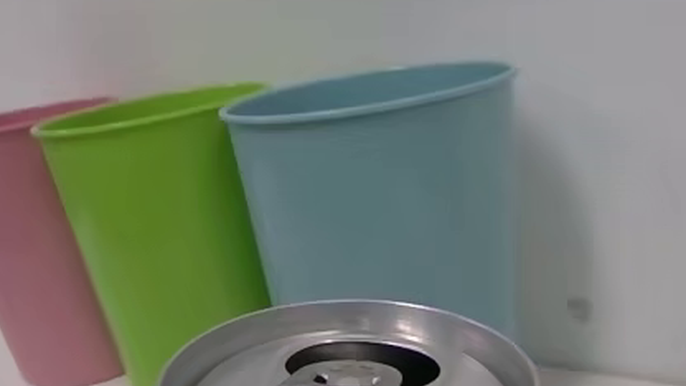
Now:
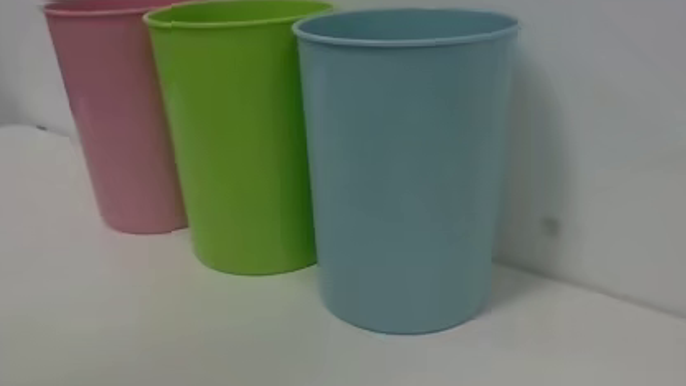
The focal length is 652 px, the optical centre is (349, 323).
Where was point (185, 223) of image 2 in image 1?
[121, 369]
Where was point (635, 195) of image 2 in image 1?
[682, 257]
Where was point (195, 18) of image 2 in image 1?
[102, 124]
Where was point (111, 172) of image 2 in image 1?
[22, 320]
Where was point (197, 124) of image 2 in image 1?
[114, 251]
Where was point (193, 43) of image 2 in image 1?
[94, 151]
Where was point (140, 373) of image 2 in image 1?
out of view
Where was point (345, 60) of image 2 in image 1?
[296, 141]
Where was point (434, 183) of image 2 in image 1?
[439, 285]
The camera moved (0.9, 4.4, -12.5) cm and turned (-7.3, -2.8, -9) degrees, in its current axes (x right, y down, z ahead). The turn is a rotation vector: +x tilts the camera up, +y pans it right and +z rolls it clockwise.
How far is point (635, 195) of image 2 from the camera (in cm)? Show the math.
In image 1: (682, 257)
Lens distortion: small
With the camera's turn undone = (682, 257) rotated by (7.3, 2.8, 9) degrees = (742, 227)
Disparity in x = 742 - 635 = 107 px
Pixels from centre = 742 - 349 = 393 px
Depth = (focal length × move right - pixels from centre × move ahead) / disparity = (652 × 0.9 - 393 × (-12.5)) / 107 = (586.8 - (-4912.5)) / 107 = 5499.3 / 107 = 51.4 cm
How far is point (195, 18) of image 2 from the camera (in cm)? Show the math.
In image 1: (102, 124)
Lens distortion: small
With the camera's turn undone = (102, 124) rotated by (7.3, 2.8, 9) degrees = (168, -2)
Disparity in x = 168 - 195 = -27 px
Pixels from centre = 168 - 349 = -181 px
Depth = (focal length × move right - pixels from centre × move ahead) / disparity = (652 × 0.9 - (-181) × (-12.5)) / (-27) = (586.8 - 2262.5) / (-27) = -1675.7 / (-27) = 62.1 cm
